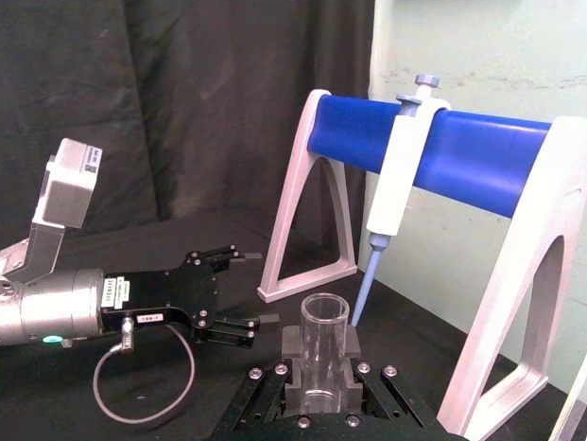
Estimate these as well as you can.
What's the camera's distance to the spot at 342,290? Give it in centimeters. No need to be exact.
About 56 centimeters.
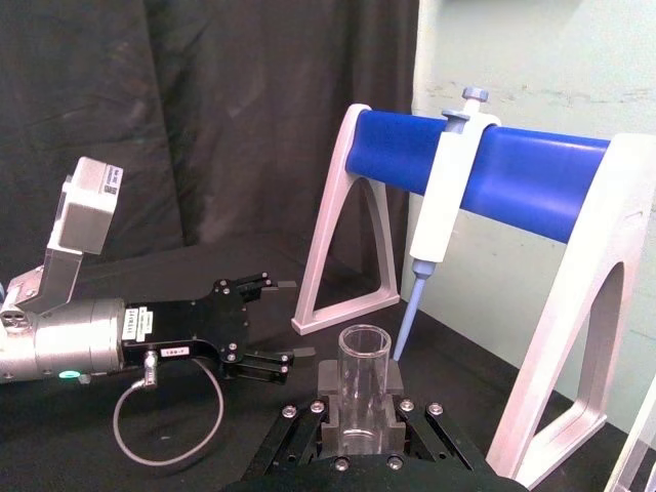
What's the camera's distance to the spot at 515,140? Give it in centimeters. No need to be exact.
About 30 centimeters.
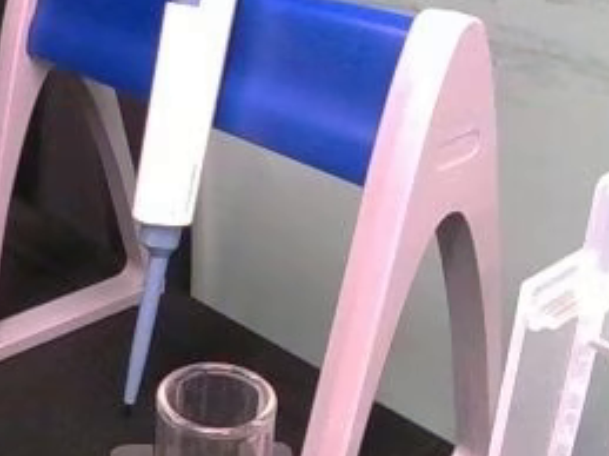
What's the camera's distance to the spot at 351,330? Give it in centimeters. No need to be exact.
About 38 centimeters.
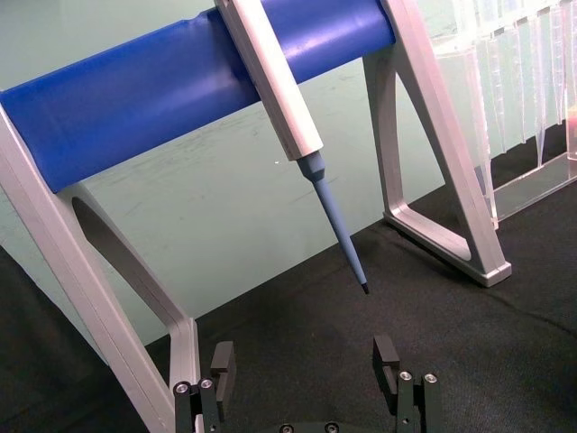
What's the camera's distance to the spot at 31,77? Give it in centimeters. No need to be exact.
About 53 centimeters.
